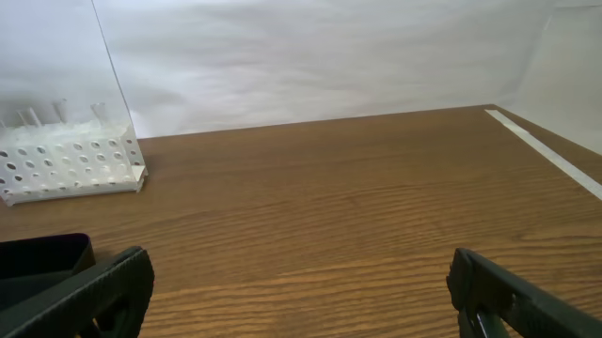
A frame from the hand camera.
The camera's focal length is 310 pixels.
Moving the rack near (70, 164) away from the photo's centre by pushing: which side is the pusher on, left or right?
A: left B: right
Answer:
B: right
Is the tray near (42, 255) closest to the left or right edge of the photo?
A: left B: right
Answer:
A: left
